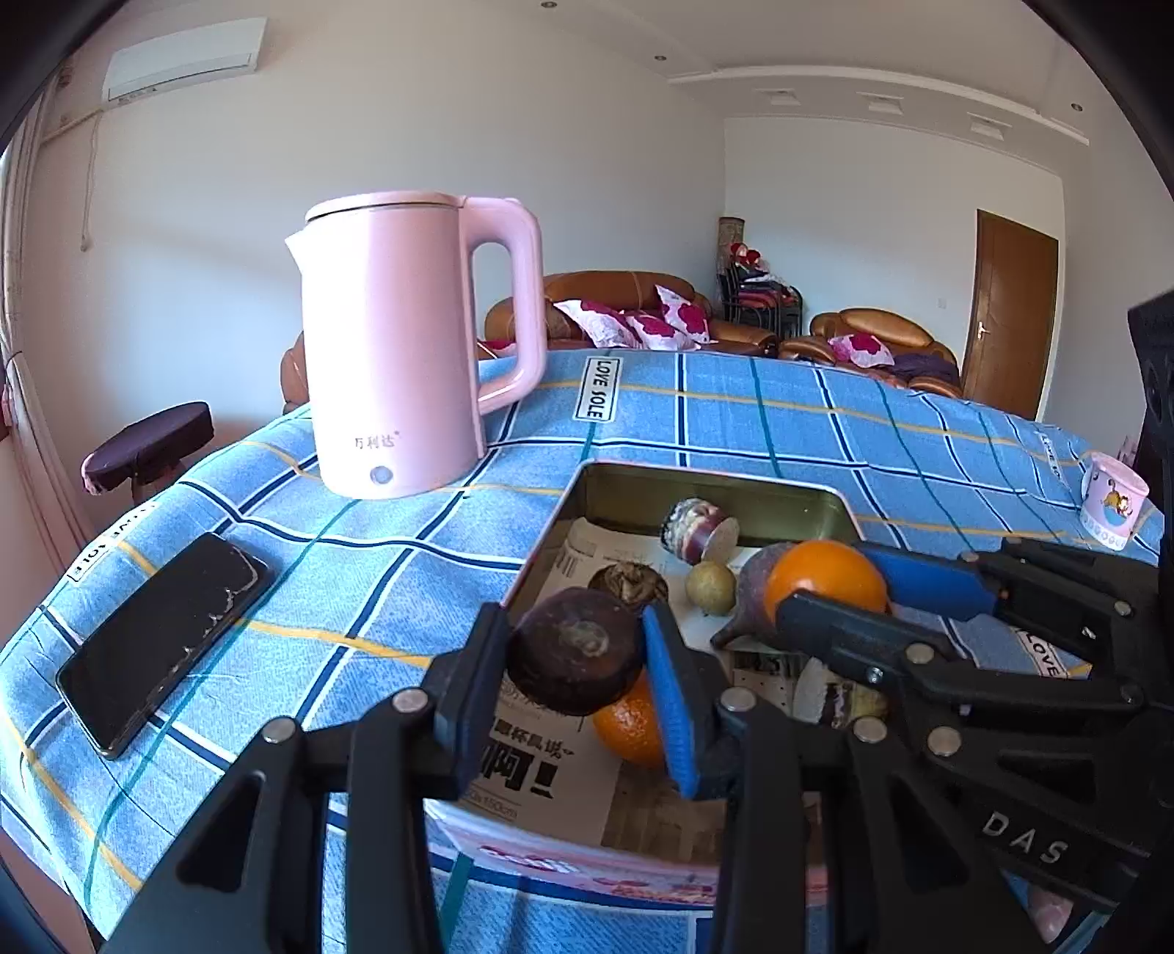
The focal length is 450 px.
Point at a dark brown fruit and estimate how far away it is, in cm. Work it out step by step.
Position in the image: (577, 650)
Edges: (520, 622), (635, 679)
Size in pixels = √((635 - 520)² + (679 - 622)²) = 128 px
True size ≈ 3.4 cm
Distance from the camera = focal length × true size / size in pixels = 450 × 3.4 / 128 = 12.0 cm
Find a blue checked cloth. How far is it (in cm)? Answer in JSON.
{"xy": [381, 588], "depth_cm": 20.8}
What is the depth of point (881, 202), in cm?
264.1
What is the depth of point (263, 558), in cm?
23.3
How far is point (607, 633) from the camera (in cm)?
11.3
